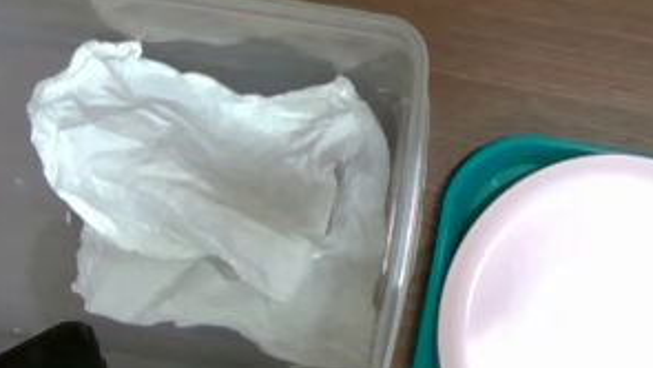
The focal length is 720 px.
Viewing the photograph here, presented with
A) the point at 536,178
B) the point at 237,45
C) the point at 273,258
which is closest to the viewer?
the point at 273,258

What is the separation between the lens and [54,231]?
43.0 cm

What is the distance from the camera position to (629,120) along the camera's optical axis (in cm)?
39.3

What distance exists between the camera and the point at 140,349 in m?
0.417

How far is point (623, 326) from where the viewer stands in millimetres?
381

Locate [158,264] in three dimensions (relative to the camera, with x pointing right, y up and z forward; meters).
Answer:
(-0.085, -0.041, 0.400)

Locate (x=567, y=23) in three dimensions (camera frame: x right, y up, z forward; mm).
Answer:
(142, 94, 403)

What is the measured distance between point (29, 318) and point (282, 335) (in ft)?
0.458

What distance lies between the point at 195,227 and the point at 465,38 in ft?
0.602

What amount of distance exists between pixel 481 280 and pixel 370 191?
0.254 ft

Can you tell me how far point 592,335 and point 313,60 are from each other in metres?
0.215

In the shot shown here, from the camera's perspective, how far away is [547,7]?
0.406m

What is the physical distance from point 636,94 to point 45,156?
31.8 cm

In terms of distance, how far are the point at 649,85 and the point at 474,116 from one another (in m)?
0.105

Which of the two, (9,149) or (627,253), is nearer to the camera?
(627,253)

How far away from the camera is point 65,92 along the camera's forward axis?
39.0 cm

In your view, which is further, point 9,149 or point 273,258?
point 9,149

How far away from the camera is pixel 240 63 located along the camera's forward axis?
1.369 ft

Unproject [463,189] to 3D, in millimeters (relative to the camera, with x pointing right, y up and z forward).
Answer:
(76, -3, 393)

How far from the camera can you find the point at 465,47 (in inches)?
16.17

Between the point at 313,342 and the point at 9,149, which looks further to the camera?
the point at 9,149

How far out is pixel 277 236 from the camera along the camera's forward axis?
34.9 cm

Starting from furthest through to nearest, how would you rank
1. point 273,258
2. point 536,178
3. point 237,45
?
point 237,45 → point 536,178 → point 273,258
